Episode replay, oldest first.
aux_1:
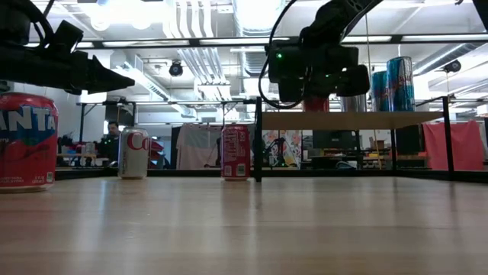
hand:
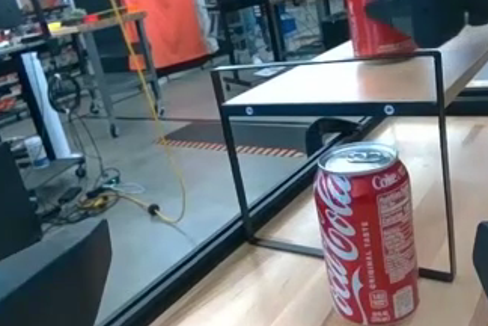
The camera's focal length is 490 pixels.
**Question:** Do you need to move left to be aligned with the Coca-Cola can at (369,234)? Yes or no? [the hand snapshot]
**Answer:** No

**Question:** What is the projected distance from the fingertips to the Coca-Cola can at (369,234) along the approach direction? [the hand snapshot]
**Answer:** Approx. 0.183 m.

